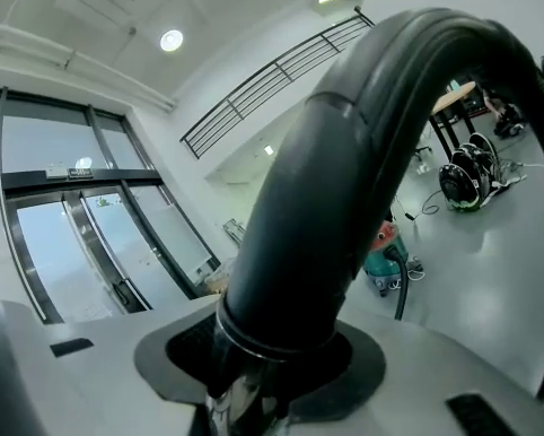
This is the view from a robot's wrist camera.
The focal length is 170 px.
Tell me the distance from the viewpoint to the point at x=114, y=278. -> 1.4 metres
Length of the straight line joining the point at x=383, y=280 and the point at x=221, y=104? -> 4.8 metres
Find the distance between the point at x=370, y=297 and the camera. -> 1.1 metres
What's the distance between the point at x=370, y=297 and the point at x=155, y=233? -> 2.7 metres
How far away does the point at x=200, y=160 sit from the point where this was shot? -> 4.0 metres
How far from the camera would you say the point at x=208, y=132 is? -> 4.0 metres
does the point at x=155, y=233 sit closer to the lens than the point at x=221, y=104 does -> yes
